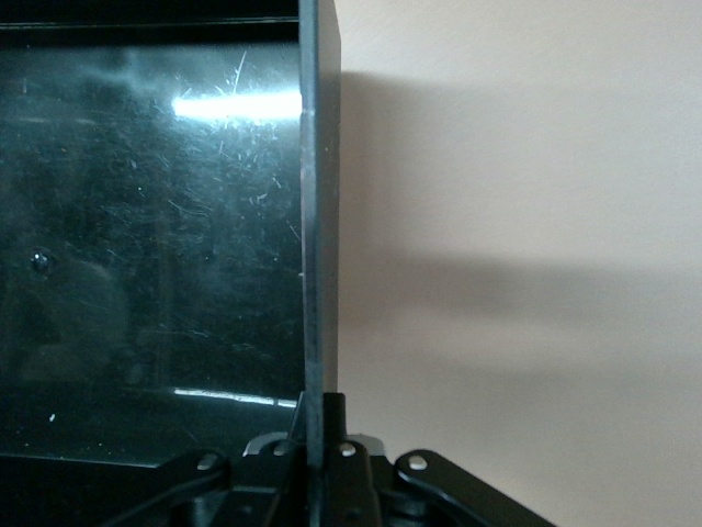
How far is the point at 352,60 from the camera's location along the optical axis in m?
0.233

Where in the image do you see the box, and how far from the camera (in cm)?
(318, 220), 10.3 cm

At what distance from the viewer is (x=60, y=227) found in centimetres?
20.4

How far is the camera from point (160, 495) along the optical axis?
0.098 meters

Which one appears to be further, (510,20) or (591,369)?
(591,369)

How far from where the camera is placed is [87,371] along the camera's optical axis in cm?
21.7

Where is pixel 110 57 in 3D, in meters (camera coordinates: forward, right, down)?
(0.189, -0.109, -0.093)

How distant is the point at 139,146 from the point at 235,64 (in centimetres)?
5.8

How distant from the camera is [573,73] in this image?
0.221 meters

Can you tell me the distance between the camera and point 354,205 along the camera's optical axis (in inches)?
9.74

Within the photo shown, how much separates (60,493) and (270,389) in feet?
0.367

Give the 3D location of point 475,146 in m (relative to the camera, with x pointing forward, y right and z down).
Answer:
(0.234, 0.067, -0.065)

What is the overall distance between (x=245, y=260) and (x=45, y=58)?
0.418 feet

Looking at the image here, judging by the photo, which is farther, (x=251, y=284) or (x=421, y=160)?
(x=421, y=160)

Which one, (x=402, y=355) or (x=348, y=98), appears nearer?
(x=348, y=98)

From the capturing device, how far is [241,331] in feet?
0.681

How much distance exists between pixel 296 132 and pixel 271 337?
0.319 feet

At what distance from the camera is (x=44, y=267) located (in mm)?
209
